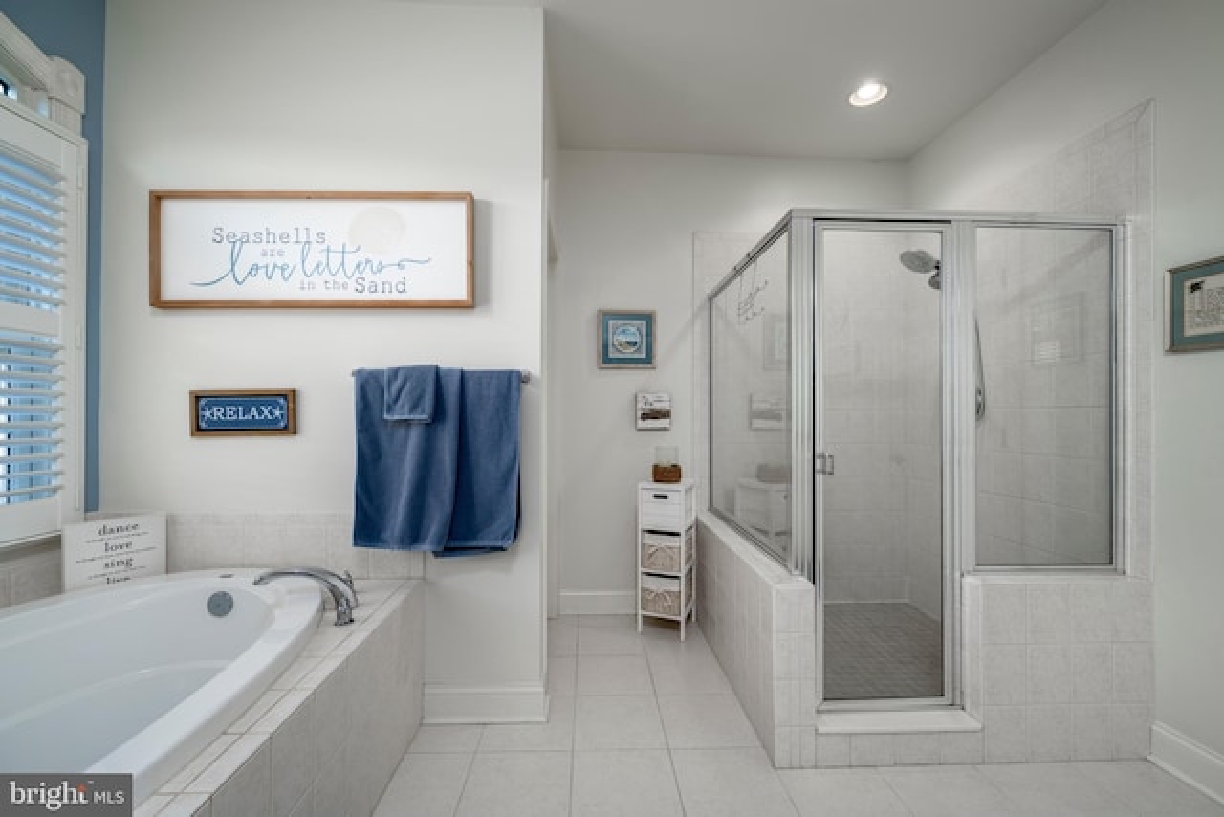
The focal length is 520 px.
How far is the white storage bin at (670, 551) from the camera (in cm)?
270.7
